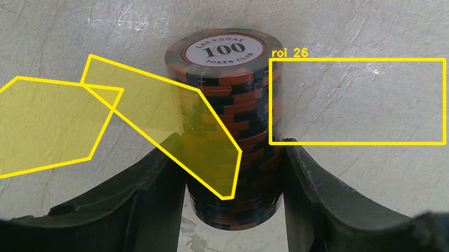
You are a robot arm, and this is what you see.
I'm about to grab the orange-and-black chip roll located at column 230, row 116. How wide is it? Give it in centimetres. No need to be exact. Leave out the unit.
3
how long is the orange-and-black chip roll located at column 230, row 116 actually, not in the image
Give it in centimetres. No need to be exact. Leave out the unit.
8
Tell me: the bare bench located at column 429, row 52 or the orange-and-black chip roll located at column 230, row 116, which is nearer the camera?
orange-and-black chip roll
